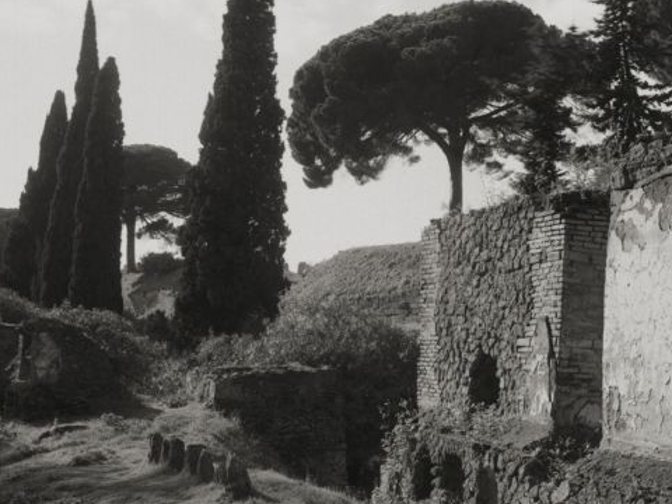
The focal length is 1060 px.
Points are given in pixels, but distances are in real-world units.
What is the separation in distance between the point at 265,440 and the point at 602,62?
841cm

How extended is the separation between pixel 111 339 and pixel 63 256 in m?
13.9

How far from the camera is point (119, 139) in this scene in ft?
108

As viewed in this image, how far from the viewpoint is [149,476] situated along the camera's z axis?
38.5 ft

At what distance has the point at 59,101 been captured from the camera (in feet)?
133

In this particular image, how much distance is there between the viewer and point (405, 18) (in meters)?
33.1

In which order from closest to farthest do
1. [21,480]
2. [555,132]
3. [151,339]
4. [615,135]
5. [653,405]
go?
[653,405] < [21,480] < [615,135] < [555,132] < [151,339]

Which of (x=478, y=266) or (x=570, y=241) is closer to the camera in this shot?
(x=570, y=241)

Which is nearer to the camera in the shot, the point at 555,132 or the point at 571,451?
the point at 571,451

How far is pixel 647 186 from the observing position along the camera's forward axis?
7466mm

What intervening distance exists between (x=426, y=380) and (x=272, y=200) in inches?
545

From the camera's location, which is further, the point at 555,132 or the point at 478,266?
the point at 555,132

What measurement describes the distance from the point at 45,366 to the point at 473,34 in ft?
60.2

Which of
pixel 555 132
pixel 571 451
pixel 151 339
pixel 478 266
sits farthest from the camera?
pixel 151 339

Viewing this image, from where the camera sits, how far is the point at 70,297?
103 feet

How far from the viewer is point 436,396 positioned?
11361 mm

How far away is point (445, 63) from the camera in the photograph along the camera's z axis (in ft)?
101

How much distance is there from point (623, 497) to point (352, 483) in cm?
983

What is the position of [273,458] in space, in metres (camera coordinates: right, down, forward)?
(-0.82, 2.73, 14.25)

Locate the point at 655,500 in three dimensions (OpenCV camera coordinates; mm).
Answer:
(1998, 1555, 6561)

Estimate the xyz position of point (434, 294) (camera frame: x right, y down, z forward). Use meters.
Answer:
(1.10, 0.47, 11.79)

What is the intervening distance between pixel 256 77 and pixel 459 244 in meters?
15.2

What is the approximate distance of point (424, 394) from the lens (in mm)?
11697
